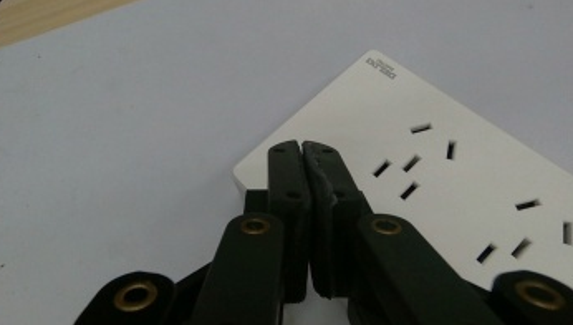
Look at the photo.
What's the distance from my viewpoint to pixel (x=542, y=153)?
157 mm
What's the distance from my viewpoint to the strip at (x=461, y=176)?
131 mm
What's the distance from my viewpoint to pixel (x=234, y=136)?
179 mm
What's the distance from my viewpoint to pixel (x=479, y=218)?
124 mm
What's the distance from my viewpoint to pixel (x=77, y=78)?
209 mm
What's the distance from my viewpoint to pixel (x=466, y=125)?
140 mm
